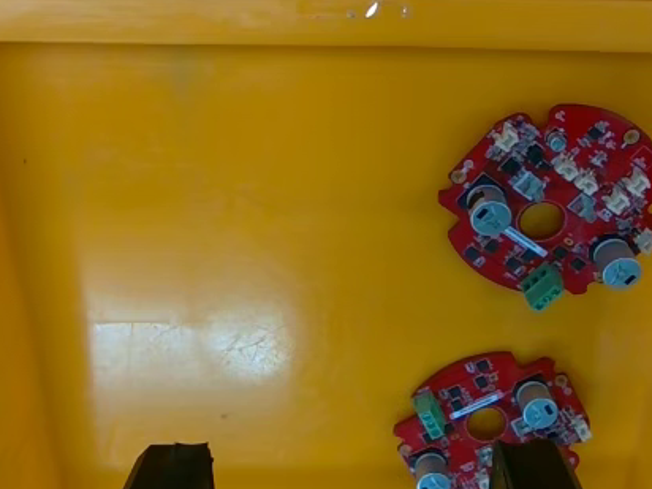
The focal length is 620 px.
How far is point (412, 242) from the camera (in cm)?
27.1
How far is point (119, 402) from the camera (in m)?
0.298
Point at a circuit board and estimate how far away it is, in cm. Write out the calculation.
Location: (450, 402)
Edge pixels: (408, 468), (571, 385)
Size in the image = sqrt((571 - 408)^2 + (468 - 385)^2) = 183 px
Physical size ≈ 9.0 cm
Distance = focal length * physical size / size in the image = 620 * 9.0 / 183 = 30.5 cm
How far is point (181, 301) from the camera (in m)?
0.277
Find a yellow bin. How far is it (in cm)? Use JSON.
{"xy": [244, 13], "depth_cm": 17.1}
